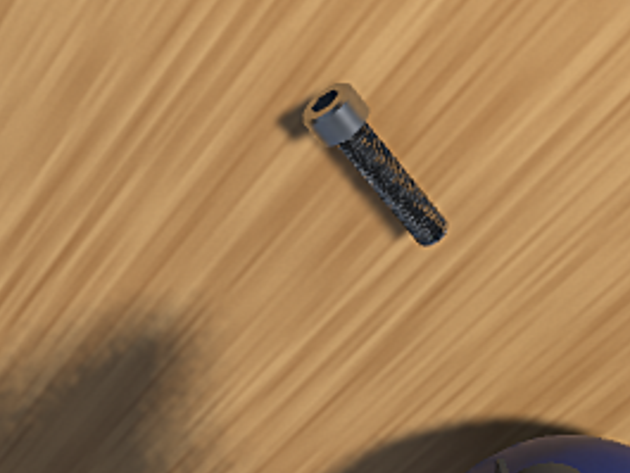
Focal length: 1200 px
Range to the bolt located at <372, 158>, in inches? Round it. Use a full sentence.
In this image, the depth of the bolt located at <372, 158> is roughly 7 in.
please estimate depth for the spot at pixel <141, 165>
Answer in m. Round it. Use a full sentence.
The z-distance from the camera to the spot at pixel <141, 165> is 0.20 m.
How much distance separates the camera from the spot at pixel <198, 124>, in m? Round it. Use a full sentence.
The spot at pixel <198, 124> sits 0.19 m from the camera.
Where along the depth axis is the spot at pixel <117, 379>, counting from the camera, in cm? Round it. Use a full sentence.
The spot at pixel <117, 379> is at a depth of 23 cm.
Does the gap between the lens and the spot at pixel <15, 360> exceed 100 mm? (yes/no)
yes
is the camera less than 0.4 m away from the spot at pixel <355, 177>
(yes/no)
yes
